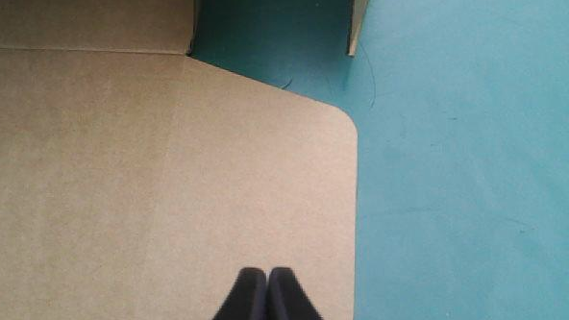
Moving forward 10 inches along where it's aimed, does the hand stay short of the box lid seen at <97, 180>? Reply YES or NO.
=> NO
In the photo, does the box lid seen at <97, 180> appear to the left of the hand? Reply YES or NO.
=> YES
